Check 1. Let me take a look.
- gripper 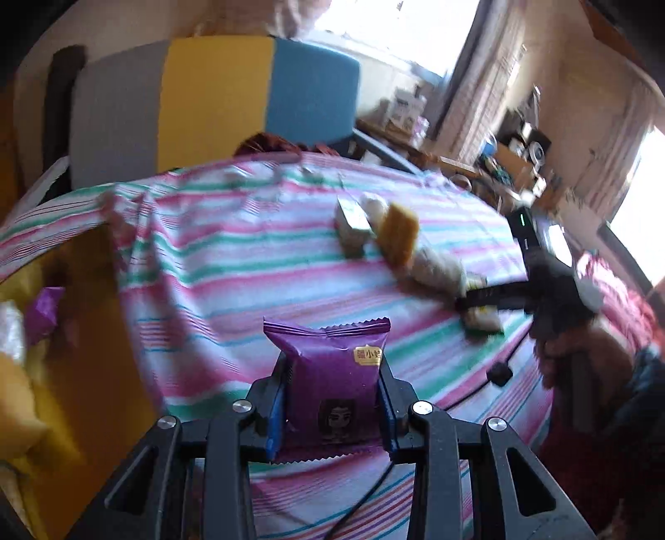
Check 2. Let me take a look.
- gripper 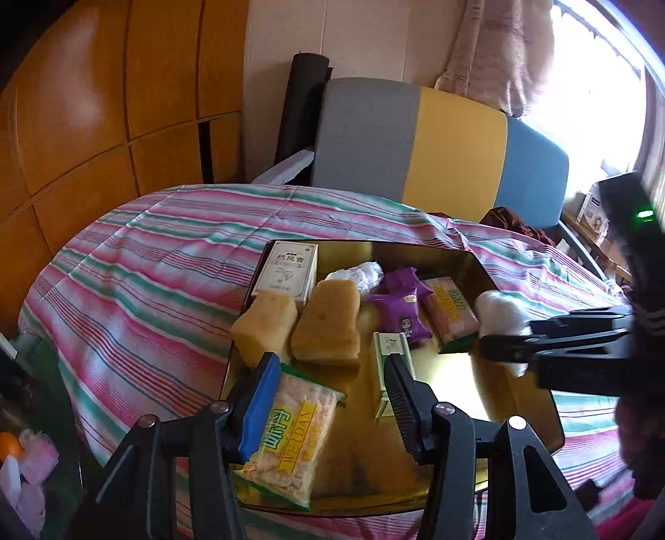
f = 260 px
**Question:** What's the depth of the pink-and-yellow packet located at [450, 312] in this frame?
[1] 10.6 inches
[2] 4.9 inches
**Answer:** [1]

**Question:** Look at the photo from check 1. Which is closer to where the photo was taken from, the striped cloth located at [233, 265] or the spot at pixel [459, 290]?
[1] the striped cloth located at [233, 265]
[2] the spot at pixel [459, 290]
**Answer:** [1]

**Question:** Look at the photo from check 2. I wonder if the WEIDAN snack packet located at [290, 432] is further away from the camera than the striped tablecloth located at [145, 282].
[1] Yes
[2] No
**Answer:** [2]

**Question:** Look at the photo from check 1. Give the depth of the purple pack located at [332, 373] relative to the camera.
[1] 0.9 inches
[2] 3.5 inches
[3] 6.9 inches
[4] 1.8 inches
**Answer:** [2]

